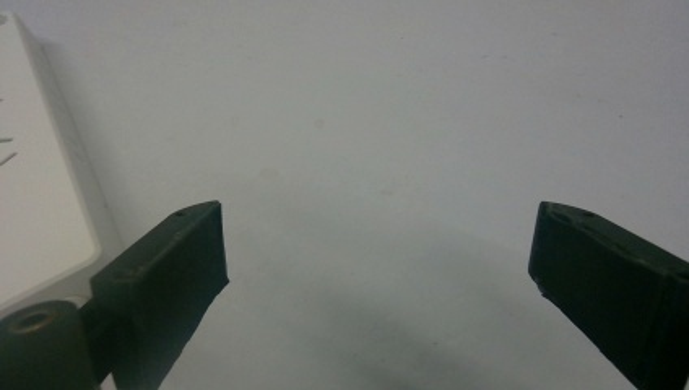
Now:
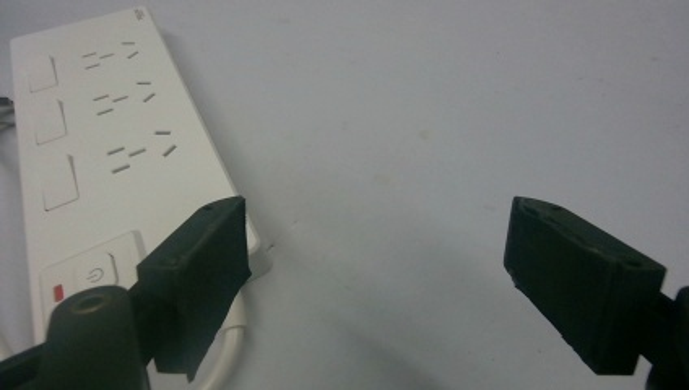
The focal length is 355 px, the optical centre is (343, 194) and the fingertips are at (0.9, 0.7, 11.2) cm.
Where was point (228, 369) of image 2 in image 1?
out of view
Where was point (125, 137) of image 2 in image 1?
out of view
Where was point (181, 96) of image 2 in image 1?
[34, 100]
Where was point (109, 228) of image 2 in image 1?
out of view
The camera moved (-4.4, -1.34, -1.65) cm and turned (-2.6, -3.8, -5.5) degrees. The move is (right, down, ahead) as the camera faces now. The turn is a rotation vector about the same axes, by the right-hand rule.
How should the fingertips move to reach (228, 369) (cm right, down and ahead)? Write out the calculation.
Match in image 1: out of view, so can't triangulate
Estimated depth: about 13.5 cm
Right of the camera = (x - centre x) * depth / focal length = (228 - 343) * 13.5 / 355 = -4.4 cm
Down from the camera = (y - centre y) * depth / focal length = (369 - 194) * 13.5 / 355 = 6.7 cm
Offset = (right, down, depth) - fingertips = (-4.4, 6.7, 13.5) - (0.9, 0.7, 11.2) = (-5.3, 6.0, 2.3) cm
Would closing now pinch that exact spot? no
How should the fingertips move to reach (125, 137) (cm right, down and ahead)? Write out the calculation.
Match in image 1: out of view, so can't triangulate
Estimated depth: about 17.8 cm
Right of the camera = (x - centre x) * depth / focal length = (125 - 343) * 17.8 / 355 = -10.9 cm
Down from the camera = (y - centre y) * depth / focal length = (137 - 194) * 17.8 / 355 = -2.9 cm
Offset = (right, down, depth) - fingertips = (-10.9, -2.9, 17.8) - (0.9, 0.7, 11.2) = (-11.8, -3.6, 6.6) cm
Would closing now pinch that exact spot? no
